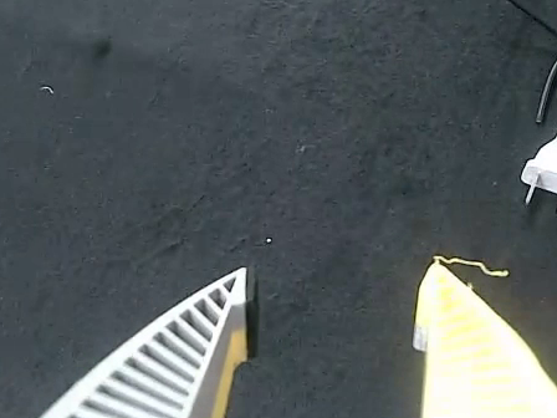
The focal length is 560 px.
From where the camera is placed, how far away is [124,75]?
324 mm

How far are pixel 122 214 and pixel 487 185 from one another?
6.85 inches

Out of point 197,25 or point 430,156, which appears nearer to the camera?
point 430,156

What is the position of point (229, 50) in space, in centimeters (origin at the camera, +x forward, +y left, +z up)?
(31.5, 2.8, 8.9)

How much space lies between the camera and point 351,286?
24.3 cm

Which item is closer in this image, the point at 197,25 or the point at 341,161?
the point at 341,161

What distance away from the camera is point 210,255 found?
26.3cm

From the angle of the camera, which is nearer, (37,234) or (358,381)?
(358,381)

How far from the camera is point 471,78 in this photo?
10.78 inches

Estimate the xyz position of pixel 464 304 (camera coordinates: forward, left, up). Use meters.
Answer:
(0.114, -0.037, -0.019)

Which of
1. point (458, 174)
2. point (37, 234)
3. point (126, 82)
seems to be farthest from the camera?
point (126, 82)

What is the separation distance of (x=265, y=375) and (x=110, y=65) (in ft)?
0.663

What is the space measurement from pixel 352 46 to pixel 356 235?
0.355ft

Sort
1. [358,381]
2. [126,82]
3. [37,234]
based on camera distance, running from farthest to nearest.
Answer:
1. [126,82]
2. [37,234]
3. [358,381]

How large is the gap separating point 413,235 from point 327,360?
6.5cm

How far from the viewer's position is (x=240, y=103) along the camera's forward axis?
0.297m

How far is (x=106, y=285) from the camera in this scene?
26.8cm

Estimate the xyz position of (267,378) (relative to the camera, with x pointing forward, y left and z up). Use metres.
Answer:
(0.235, 0.004, -0.069)

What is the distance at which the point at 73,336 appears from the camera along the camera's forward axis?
26.1 centimetres

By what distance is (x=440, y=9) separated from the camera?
296mm

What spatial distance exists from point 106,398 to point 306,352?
154 mm

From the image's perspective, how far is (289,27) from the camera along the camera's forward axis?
1.027 ft

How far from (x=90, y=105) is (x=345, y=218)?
16.3 centimetres
